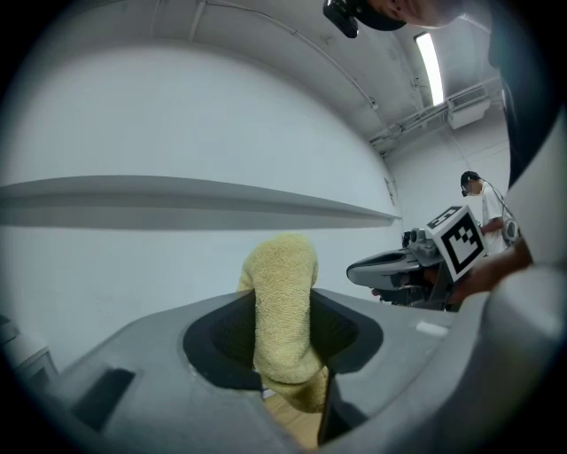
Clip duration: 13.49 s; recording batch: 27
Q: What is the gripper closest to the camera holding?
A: It is holding a folded yellow cloth.
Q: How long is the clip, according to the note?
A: The clip is 13.49 s long.
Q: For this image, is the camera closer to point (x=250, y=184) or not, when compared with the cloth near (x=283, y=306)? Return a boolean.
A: false
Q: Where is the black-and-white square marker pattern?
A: It is on the white cube attached to the other handheld device at the right.
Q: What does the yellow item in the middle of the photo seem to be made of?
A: Soft, fuzzy fabric
